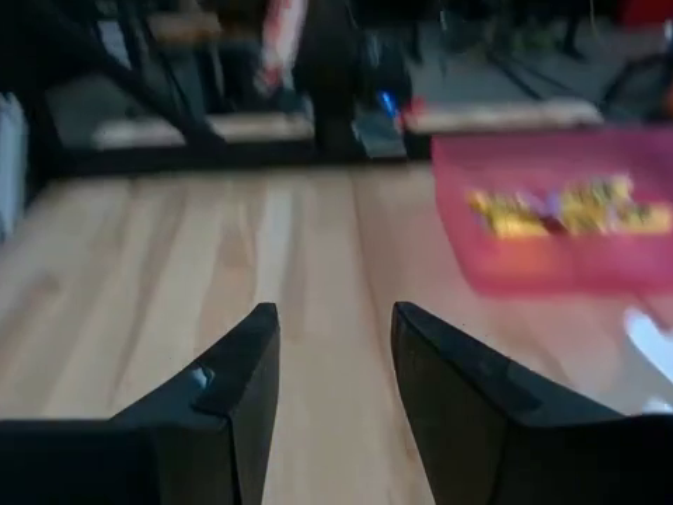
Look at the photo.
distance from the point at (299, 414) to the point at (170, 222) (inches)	10.8
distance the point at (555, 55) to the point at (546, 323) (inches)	165.3
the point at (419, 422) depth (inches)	3.7
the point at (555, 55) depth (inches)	151.4
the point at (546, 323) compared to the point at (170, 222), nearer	point at (546, 323)
